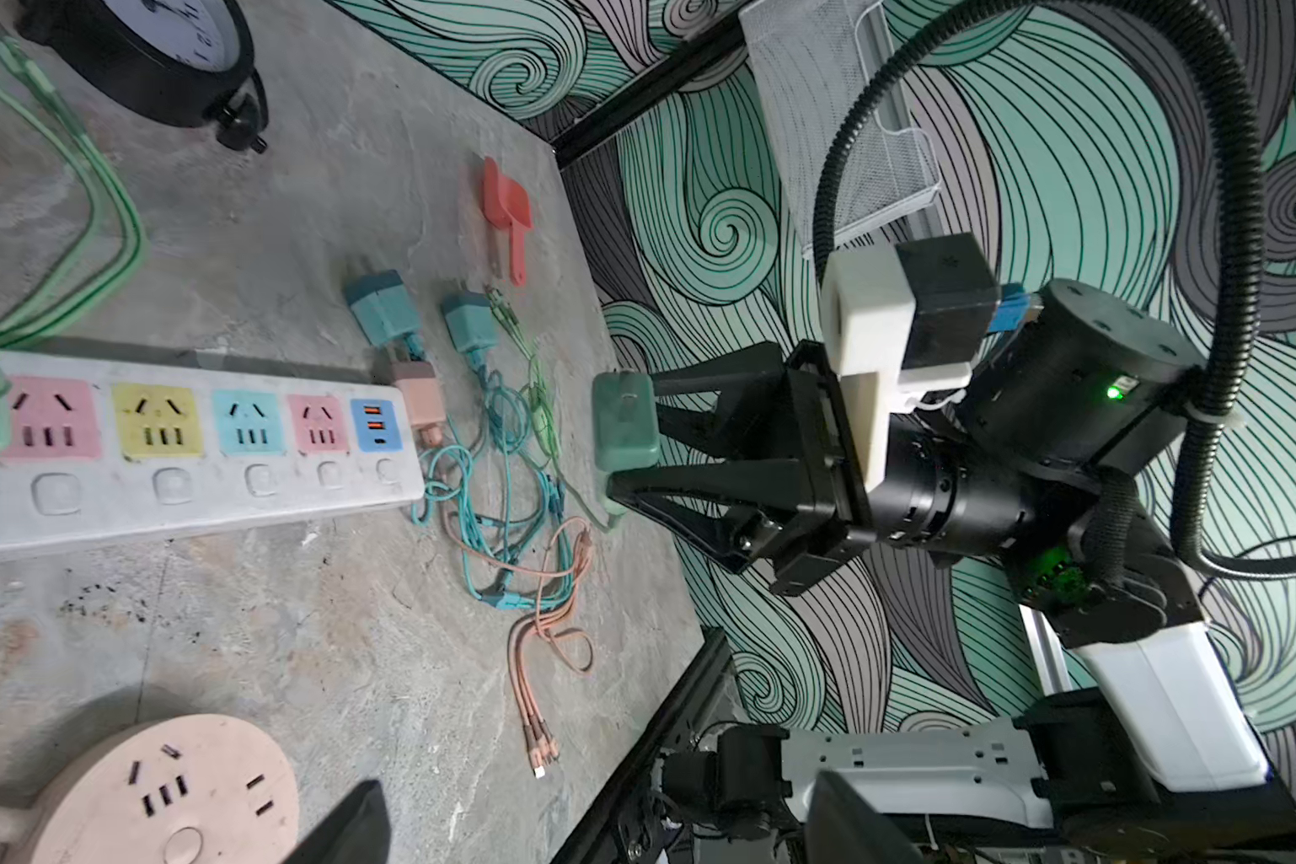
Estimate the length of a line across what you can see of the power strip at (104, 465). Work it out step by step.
True size ≈ 7.9 cm
Opposite edges: (90, 360), (115, 543)
Size in pixels = sqrt((115 - 90)^2 + (543 - 360)^2) = 185 px
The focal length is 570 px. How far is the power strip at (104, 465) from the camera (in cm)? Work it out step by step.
Depth = focal length * true size / size in pixels = 570 * 7.9 / 185 = 24.3 cm
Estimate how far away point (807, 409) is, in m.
0.247
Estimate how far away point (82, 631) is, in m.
0.252
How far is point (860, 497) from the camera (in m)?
0.230
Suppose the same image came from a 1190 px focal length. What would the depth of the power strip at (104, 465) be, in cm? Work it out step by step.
Depth = focal length * true size / size in pixels = 1190 * 7.9 / 185 = 50.8 cm
